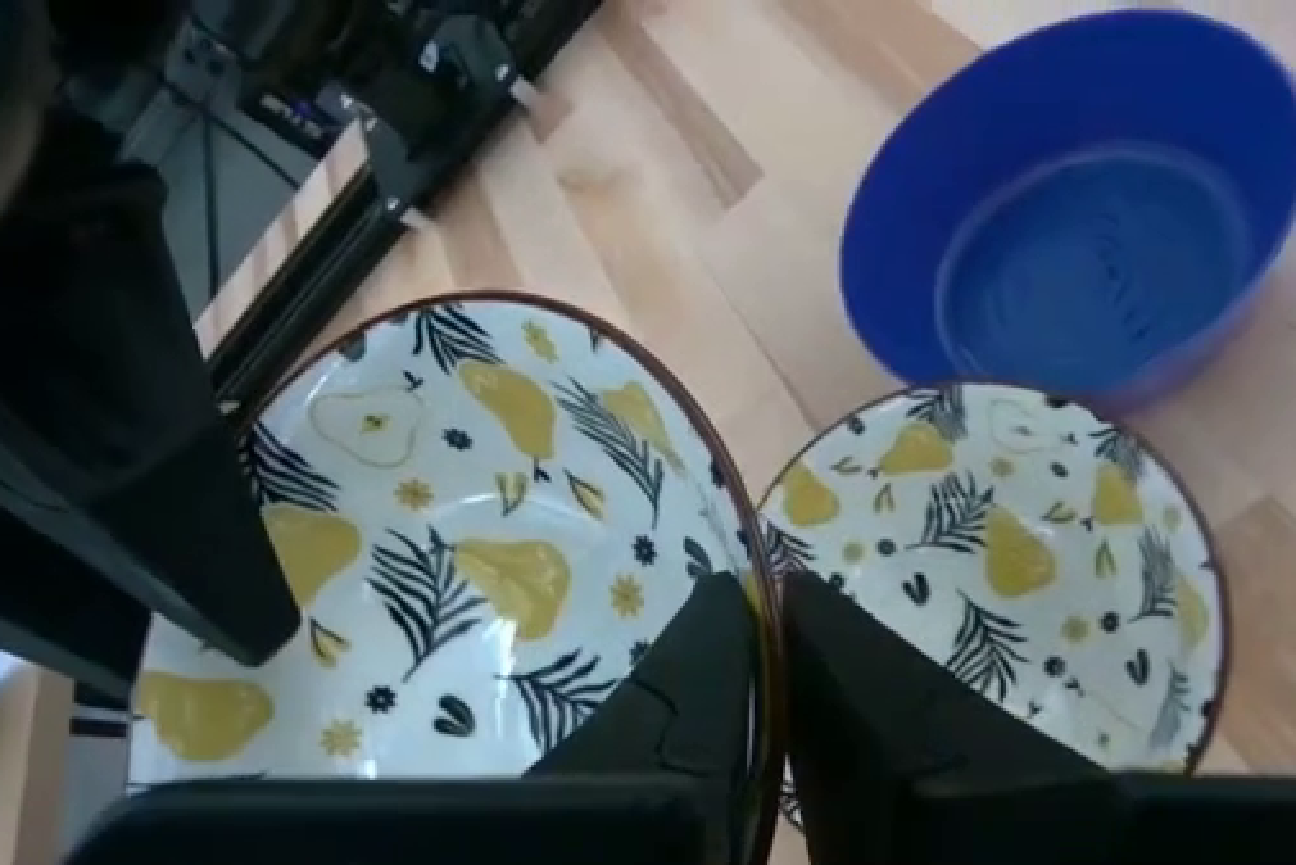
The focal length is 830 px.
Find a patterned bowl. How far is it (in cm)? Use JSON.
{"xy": [973, 504], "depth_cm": 23.9}
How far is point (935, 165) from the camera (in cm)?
27.3
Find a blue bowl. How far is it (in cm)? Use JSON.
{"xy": [1076, 206], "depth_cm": 27.0}
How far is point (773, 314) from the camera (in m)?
0.34
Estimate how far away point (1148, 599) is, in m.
0.20
